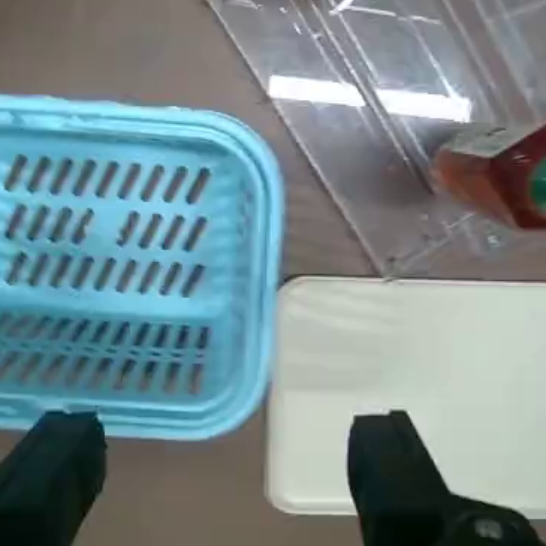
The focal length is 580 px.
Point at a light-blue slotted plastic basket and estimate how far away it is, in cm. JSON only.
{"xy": [15, 259], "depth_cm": 56.8}
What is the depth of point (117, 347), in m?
0.507
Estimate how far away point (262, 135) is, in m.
0.549
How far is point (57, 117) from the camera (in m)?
0.375
